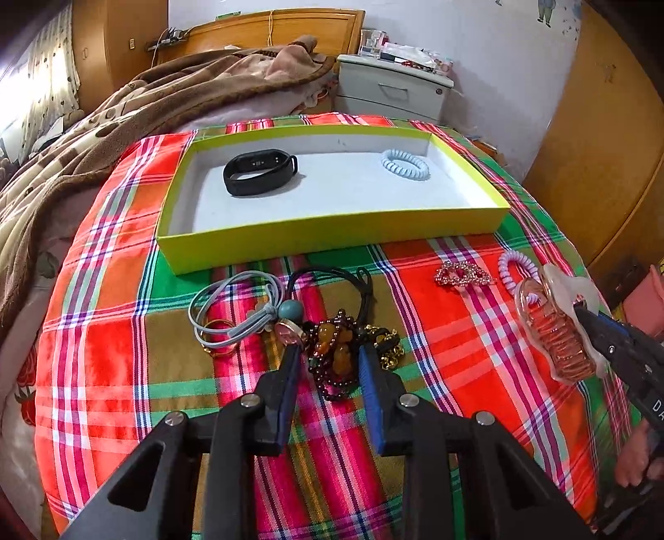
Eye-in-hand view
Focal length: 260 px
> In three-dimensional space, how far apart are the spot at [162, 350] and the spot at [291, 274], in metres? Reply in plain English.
Measured in 3D, the distance from the spot at [162, 350] to the spot at [291, 274] is 0.091 metres.
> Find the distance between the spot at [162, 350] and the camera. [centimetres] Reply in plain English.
In camera coordinates, the spot at [162, 350] has a depth of 11.8 centimetres.
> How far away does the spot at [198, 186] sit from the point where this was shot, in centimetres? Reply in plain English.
The distance between the lens and the spot at [198, 186] is 20.4 centimetres.
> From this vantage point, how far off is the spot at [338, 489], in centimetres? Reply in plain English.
The camera sees the spot at [338, 489] at a depth of 9.1 centimetres.
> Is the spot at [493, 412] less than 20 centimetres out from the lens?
yes
